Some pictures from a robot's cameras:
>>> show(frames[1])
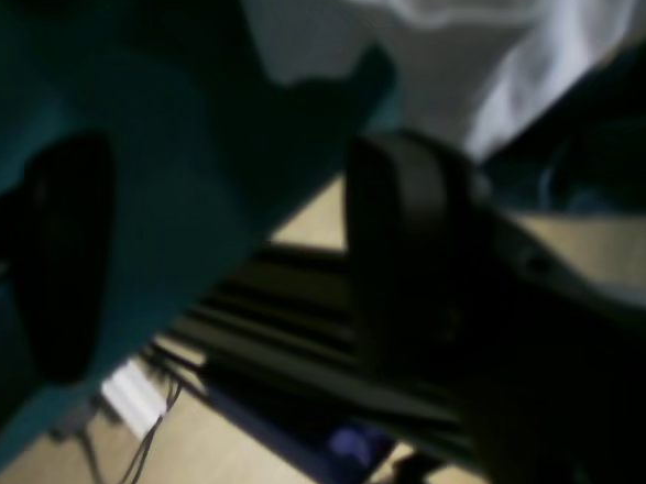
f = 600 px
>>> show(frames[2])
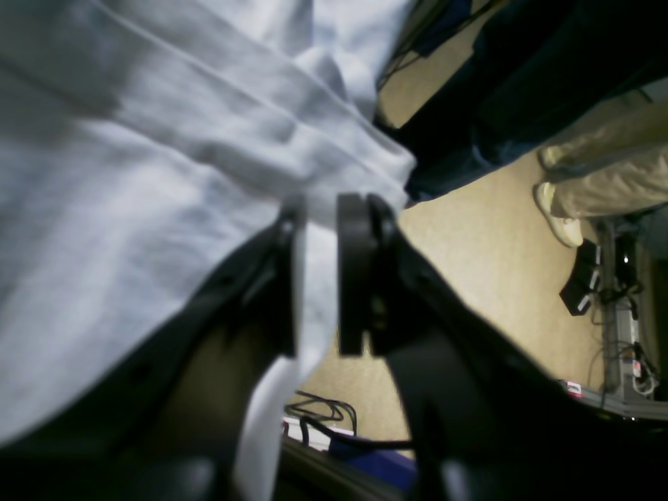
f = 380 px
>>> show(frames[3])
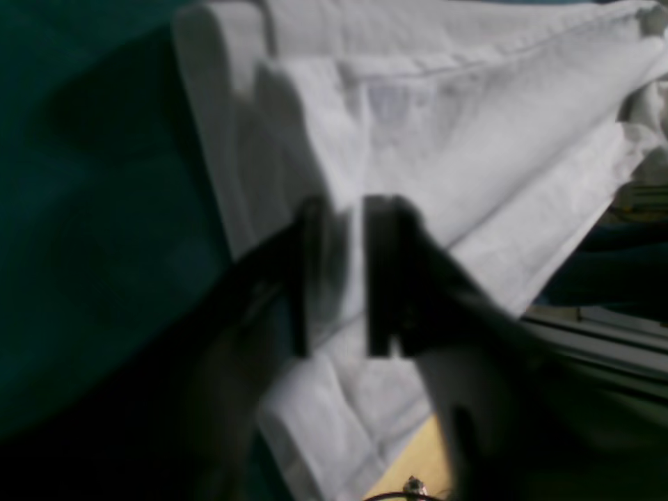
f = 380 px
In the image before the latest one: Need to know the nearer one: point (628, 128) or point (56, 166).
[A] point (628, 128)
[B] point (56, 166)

B

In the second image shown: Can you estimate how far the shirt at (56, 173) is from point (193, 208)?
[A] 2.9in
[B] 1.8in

B

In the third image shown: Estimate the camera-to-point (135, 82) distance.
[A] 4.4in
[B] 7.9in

A

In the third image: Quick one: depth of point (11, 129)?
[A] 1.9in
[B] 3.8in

B

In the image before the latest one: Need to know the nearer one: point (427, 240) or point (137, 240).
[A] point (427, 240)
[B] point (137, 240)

B

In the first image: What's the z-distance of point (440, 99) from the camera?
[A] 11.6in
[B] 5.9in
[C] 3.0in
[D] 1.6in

B

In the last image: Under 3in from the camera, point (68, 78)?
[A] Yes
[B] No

B

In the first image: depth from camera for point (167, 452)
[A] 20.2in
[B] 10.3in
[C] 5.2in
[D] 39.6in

D

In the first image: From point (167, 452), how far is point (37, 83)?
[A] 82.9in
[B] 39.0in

B

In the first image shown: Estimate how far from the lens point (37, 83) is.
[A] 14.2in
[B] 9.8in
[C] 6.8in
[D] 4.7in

D

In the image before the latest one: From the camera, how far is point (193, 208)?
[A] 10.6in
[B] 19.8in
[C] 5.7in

C

